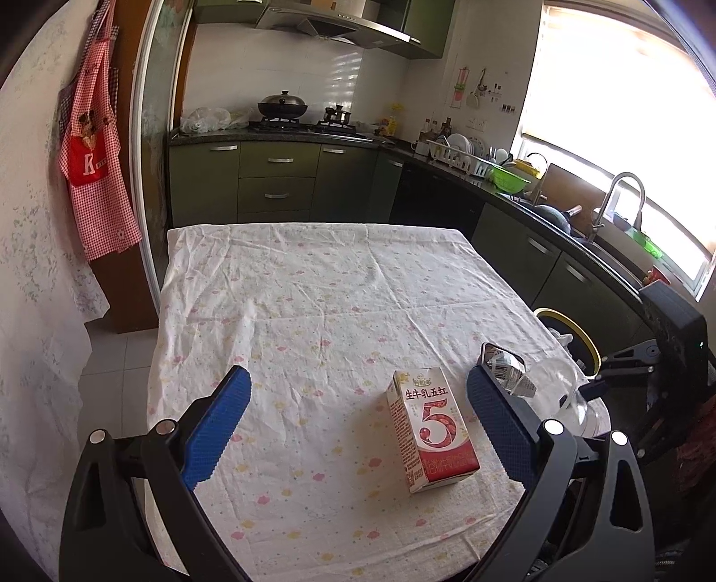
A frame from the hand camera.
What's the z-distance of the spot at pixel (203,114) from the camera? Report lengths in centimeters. That's 121 cm.
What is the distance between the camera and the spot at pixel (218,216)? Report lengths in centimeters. 140 cm or so.
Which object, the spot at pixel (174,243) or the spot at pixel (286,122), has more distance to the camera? The spot at pixel (286,122), I'd say.
